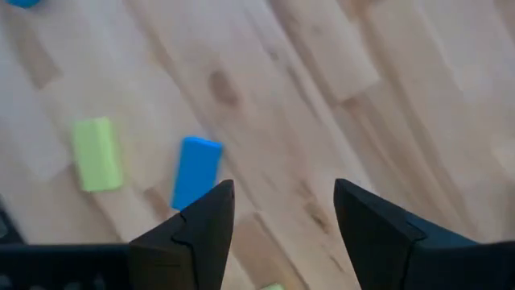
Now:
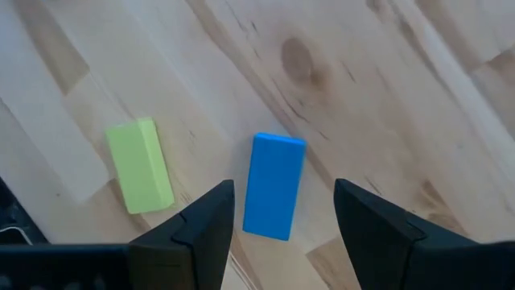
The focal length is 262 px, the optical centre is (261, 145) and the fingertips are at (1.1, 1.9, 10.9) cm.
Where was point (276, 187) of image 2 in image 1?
[197, 176]
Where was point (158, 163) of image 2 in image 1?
[110, 153]
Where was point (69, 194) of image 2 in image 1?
[34, 174]
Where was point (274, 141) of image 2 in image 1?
[199, 144]
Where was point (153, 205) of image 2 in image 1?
[104, 186]
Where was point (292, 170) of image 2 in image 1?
[210, 164]
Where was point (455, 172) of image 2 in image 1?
[322, 176]
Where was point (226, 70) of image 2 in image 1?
[168, 87]
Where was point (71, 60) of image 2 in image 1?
[47, 64]
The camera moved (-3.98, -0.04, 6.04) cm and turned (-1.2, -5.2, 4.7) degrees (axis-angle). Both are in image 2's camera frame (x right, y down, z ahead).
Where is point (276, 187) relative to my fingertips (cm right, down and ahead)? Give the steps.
Same point in image 1: (197, 176)
Lens distortion: small
With the camera's turn undone = (197, 176) rotated by (1.2, 5.2, -4.7) degrees = (224, 174)
Disparity in x = 224 - 276 = -52 px
Pixels from centre = 224 - 261 = -37 px
Depth = (focal length * move right - pixels from centre * move ahead) / disparity = (262 * (-3.98) - (-37) * 6.04) / (-52) = (-1042.76 - (-223.48)) / (-52) = -819.28 / (-52) = 15.8 cm
Right of the camera = (x - centre x) * depth / focal length = (276 - 261) * 15.8 / 262 = 0.9 cm
Down from the camera = (y - centre y) * depth / focal length = (187 - 145) * 15.8 / 262 = 2.5 cm
From the fingertips = (right, down, depth) - fingertips = (0.9, 2.5, 15.8) - (1.1, 1.9, 10.9) = (-0.2, 0.6, 4.9) cm
Between the fingers? no
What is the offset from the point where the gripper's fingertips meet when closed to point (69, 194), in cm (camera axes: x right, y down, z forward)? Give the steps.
Same point in image 1: (34, 174)
Lens distortion: small
With the camera's turn undone = (34, 174) rotated by (1.2, 5.2, -4.7) degrees = (76, 183)
Disparity in y = 183 - 194 = -11 px
Pixels from centre = 183 - 145 = 38 px
Depth = (focal length * move down - pixels from centre * move ahead) / disparity = (262 * (-0.04) - 38 * 6.04) / (-11) = (-10.48 - 229.52) / (-11) = -240 / (-11) = 21.8 cm
Right of the camera ~ -16.3 cm
Down from the camera ~ 4.1 cm
From the fingertips = (right, down, depth) - fingertips = (-16.3, 4.1, 21.8) - (1.1, 1.9, 10.9) = (-17.4, 2.2, 10.9) cm
Between the fingers? no
